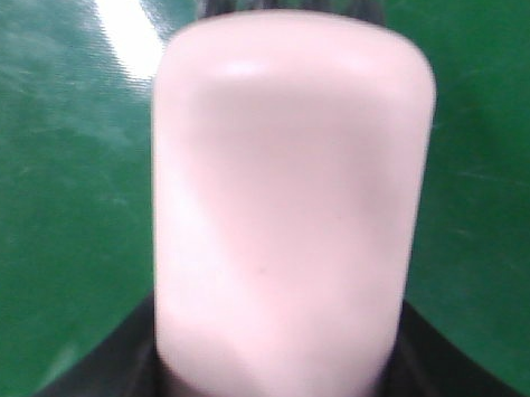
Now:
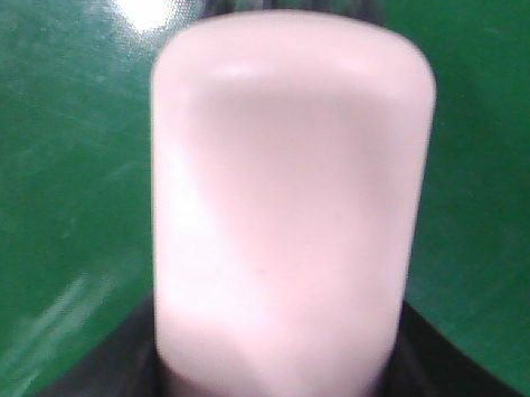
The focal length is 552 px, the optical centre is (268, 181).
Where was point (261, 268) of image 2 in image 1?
moved
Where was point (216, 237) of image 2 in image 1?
moved
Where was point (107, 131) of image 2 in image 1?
[108, 300]
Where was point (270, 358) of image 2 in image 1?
moved
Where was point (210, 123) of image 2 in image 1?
moved
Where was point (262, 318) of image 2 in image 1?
moved
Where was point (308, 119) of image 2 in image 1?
moved
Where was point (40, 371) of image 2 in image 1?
out of view
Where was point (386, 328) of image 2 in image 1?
on the gripper
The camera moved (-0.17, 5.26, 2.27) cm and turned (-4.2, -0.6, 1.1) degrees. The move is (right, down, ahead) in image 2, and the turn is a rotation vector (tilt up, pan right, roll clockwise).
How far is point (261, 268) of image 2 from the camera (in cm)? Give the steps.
Match in image 1: it moved, so can't triangulate
Depth ≈ 8.5 cm
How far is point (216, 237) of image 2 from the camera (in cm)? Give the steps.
Match in image 1: it moved, so can't triangulate
Depth ≈ 8.5 cm
